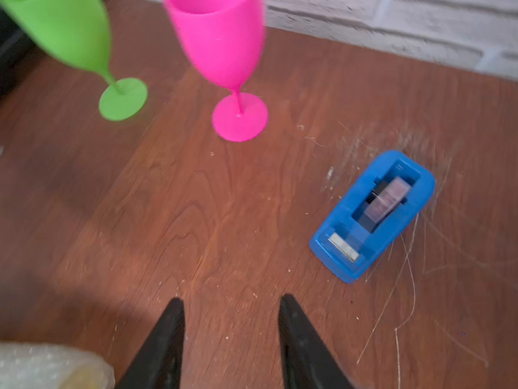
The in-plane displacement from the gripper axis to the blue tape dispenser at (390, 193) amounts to 13 cm right and 3 cm down.
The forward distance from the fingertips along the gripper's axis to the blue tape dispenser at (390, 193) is 13 cm.
